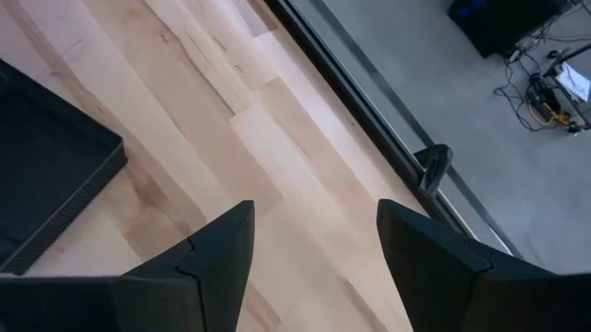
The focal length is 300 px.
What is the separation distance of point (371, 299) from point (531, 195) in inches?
83.72

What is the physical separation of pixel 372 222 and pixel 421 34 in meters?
2.012

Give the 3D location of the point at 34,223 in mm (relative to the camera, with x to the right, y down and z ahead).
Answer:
(-187, 43, 214)

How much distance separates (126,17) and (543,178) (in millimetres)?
2506

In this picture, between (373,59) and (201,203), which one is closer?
(201,203)

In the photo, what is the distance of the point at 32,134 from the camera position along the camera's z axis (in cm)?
23.0

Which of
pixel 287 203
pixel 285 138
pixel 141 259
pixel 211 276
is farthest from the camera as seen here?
pixel 285 138

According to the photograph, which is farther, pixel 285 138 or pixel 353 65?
pixel 353 65

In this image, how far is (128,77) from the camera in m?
0.276

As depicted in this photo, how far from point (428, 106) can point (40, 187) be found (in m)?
1.866

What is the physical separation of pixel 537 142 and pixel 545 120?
270 millimetres

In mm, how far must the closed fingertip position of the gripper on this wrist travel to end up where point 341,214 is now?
219

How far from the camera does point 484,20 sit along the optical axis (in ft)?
6.721

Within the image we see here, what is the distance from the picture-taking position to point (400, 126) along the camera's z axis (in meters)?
1.635

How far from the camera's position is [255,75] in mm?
332

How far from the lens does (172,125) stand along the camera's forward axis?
278 millimetres

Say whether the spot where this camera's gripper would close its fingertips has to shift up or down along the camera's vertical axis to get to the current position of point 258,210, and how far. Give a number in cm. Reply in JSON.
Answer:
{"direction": "down", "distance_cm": 2.6}

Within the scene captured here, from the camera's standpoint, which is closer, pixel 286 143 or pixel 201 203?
pixel 201 203

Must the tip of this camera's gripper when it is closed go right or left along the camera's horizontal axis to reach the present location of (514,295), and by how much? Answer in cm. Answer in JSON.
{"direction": "right", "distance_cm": 2.6}

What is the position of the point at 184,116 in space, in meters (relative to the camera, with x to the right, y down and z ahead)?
(-0.105, -0.045, 0.285)

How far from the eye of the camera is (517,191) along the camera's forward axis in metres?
1.841

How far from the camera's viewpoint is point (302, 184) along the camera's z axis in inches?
12.35

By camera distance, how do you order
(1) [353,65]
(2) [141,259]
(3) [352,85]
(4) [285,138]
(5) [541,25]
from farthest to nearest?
(5) [541,25] → (1) [353,65] → (3) [352,85] → (4) [285,138] → (2) [141,259]

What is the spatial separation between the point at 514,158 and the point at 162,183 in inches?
89.85

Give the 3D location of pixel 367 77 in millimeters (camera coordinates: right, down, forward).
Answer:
(406, -482, 1655)

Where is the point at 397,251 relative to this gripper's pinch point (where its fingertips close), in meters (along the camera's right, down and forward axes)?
(0.021, 0.008, -0.018)

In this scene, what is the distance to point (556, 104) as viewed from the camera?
88.61 inches
